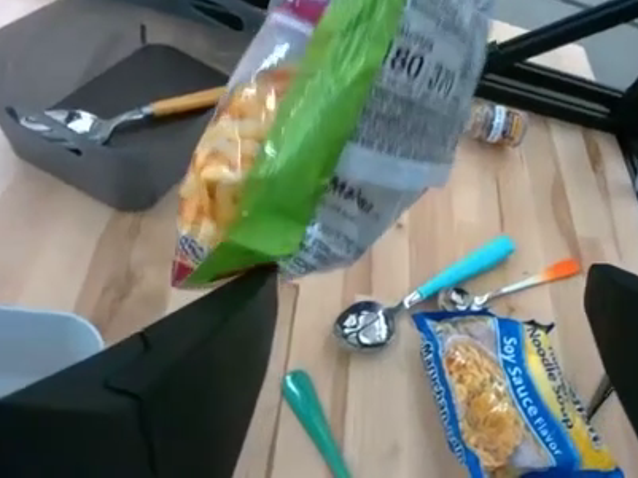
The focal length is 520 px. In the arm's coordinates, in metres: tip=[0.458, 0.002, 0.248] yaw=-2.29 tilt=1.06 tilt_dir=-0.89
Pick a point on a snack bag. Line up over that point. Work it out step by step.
Snack bag: at (521, 432)
Going straight down, the gripper lands: below the picture
Error right in the picture: about 0.143 m
Error up in the picture: about 0.035 m
Picture right, in the arm's axes = (cos(yaw), sin(yaw)) = (cos(-2.29), sin(-2.29)) = (-0.659, -0.752)
Picture up, in the arm's axes = (-sin(yaw), cos(yaw)) = (0.752, -0.659)
Move = error right * picture right + error up * picture up = 0.143 * (-0.659, -0.752) + 0.035 * (0.752, -0.659) = (-0.068, -0.131) m
Goal = tip + move = (0.458, 0.002) + (-0.068, -0.131) = (0.390, -0.129) m
Length of the move = sqrt((-0.068)^2 + (-0.131)^2) = 0.148 m
Lined up already (within 0.02 m)? 0.148 >= 0.02, so no
